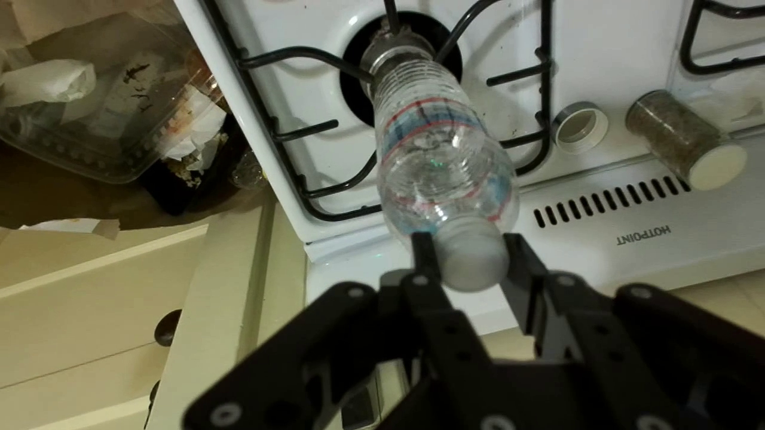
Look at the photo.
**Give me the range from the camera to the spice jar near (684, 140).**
32.8cm

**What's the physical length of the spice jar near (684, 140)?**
9.7cm

